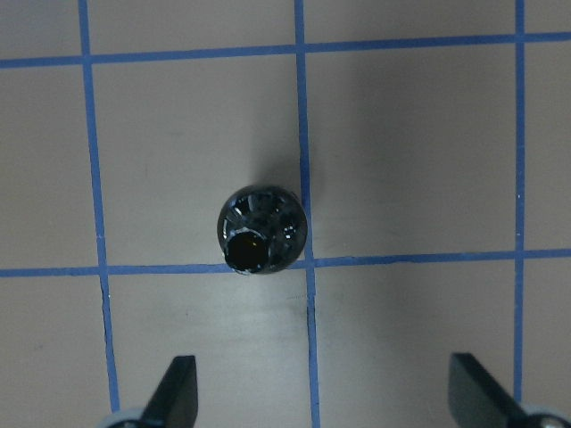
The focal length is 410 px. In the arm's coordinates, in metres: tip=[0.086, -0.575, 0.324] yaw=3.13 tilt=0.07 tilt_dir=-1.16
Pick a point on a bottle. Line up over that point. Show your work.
Bottle: at (262, 222)
Where the gripper would land: (309, 252)
Error right in the picture: about -0.032 m
Error up in the picture: about 0.049 m
Picture right, in the arm's axes = (cos(yaw), sin(yaw)) = (cos(3.13), sin(3.13)) = (-1.000, 0.012)
Picture up, in the arm's axes = (-sin(yaw), cos(yaw)) = (-0.012, -1.000)
Move = error right * picture right + error up * picture up = -0.032 * (-1.000, 0.012) + 0.049 * (-0.012, -1.000) = (0.031, -0.049) m
Goal = tip + move = (0.086, -0.575) + (0.031, -0.049) = (0.117, -0.624) m
Length of the move = sqrt(0.031^2 + (-0.049)^2) = 0.058 m
Lined up before moving (within 0.02 m)? 0.058 >= 0.02, so no
